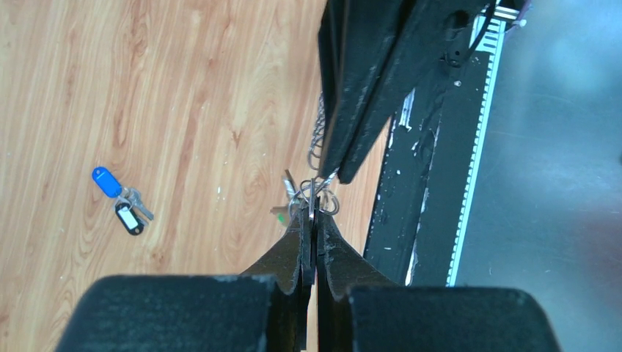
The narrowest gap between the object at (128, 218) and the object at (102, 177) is 1.1 cm.
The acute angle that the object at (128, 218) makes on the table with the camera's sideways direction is 59 deg.
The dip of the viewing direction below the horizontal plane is 88 deg.
